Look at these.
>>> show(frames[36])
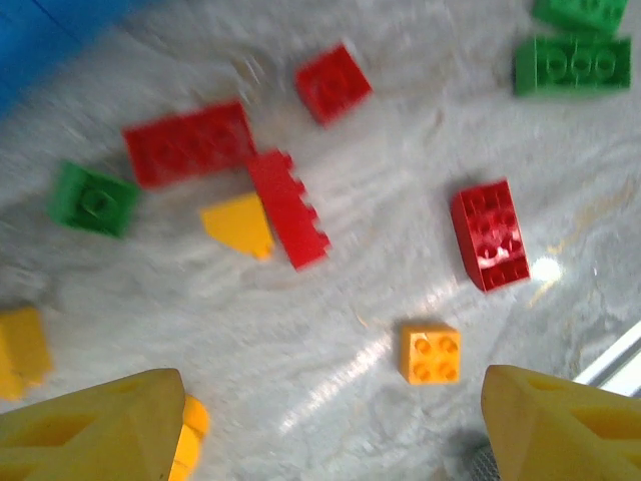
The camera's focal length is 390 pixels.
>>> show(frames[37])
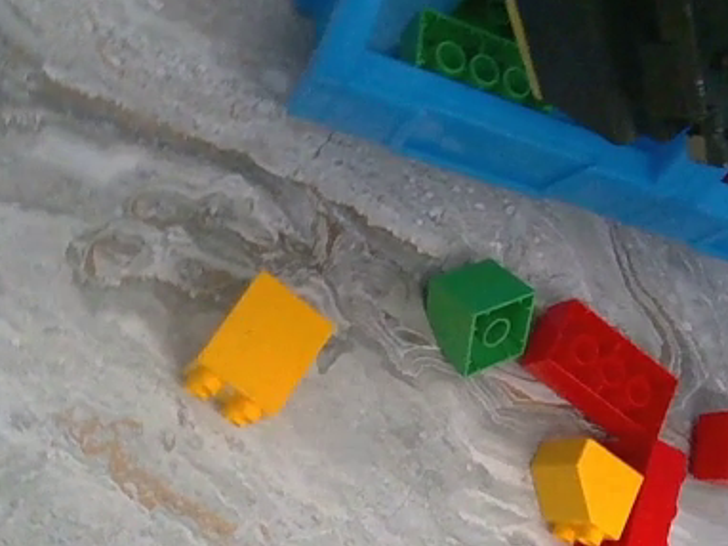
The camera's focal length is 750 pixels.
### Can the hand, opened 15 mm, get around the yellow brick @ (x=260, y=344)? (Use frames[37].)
no

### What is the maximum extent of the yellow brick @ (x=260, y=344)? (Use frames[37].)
I'd put the yellow brick @ (x=260, y=344) at 49 mm.

